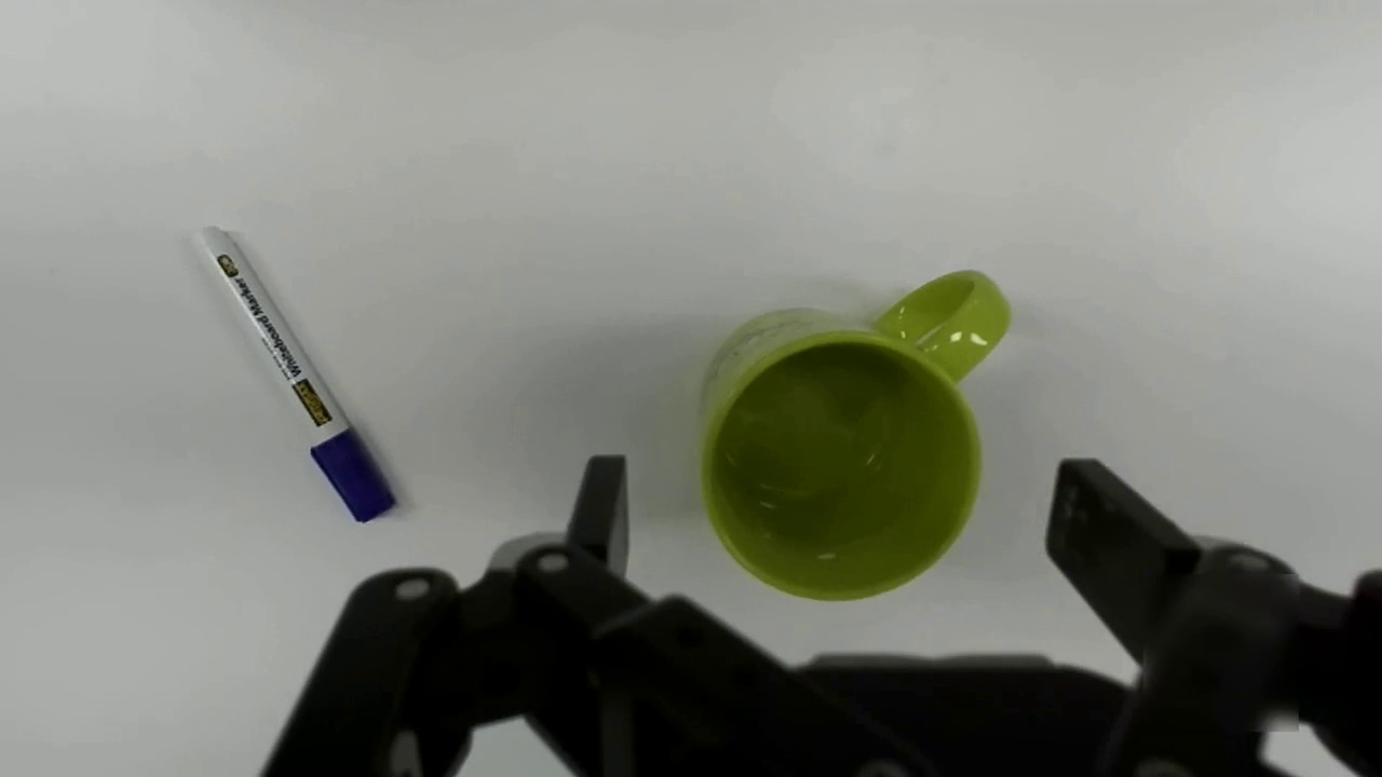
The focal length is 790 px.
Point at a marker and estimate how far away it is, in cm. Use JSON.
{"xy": [292, 368], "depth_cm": 33.0}
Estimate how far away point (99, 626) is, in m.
0.352
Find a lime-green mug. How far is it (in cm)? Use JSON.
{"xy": [838, 464], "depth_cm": 33.5}
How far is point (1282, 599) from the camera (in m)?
0.107
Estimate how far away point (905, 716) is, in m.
0.088
